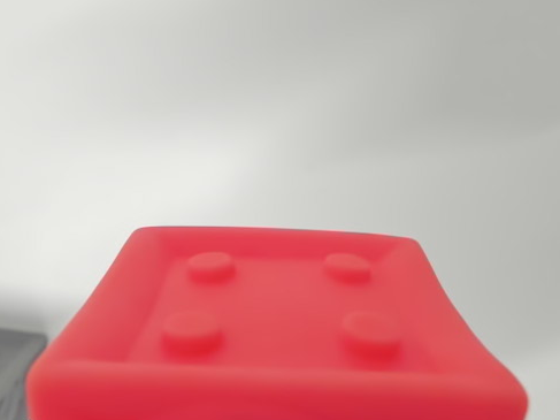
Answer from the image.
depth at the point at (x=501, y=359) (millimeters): 271
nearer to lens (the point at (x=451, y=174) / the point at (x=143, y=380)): point at (x=143, y=380)
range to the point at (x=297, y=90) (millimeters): 241
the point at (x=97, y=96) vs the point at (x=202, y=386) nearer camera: point at (x=202, y=386)
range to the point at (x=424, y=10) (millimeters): 234
